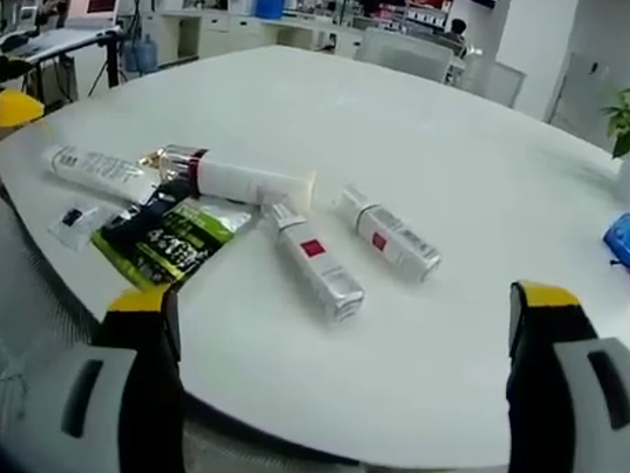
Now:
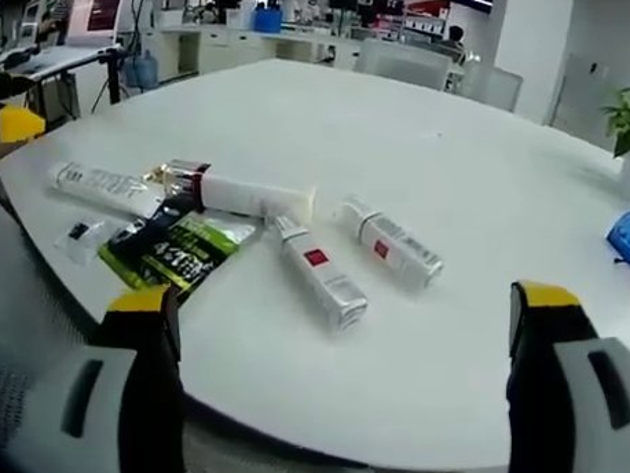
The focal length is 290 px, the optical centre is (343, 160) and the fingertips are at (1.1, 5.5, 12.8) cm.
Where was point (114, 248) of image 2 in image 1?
[108, 234]
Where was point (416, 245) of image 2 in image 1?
[413, 238]
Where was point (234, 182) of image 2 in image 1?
[231, 167]
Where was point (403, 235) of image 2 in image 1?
[401, 227]
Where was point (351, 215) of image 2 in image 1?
[349, 204]
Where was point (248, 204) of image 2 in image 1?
[244, 191]
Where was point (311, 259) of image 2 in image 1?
[308, 249]
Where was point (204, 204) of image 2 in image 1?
[200, 190]
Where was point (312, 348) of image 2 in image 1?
[307, 340]
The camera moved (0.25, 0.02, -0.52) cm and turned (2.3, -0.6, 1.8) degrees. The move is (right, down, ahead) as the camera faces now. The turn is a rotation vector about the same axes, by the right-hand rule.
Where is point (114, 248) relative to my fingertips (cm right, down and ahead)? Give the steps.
In image 1: (108, 234)
Lens distortion: too large to triangulate
Estimated depth: about 19.6 cm
Right of the camera: about -21.1 cm
Down from the camera: about 8.1 cm
From the fingertips = (right, down, depth) - fingertips = (-21.1, 8.1, 19.6) - (1.1, 5.5, 12.8) = (-22.2, 2.6, 6.8) cm
Is that point where the fingertips would close? no
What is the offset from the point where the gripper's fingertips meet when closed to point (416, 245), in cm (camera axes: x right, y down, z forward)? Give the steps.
In image 1: (413, 238)
Lens distortion: small
Corrected for the turn = (413, 238) rotated by (-2.3, 0.6, -1.8) degrees = (420, 249)
Parallax in x = 420 - 416 = 4 px, too small to triangulate
Estimated depth: about 24.0 cm
Right of the camera: about 6.3 cm
Down from the camera: about 7.4 cm
From the fingertips = (right, down, depth) - fingertips = (6.3, 7.4, 24.0) - (1.1, 5.5, 12.8) = (5.2, 1.9, 11.2) cm
Is that point where the fingertips would close? no
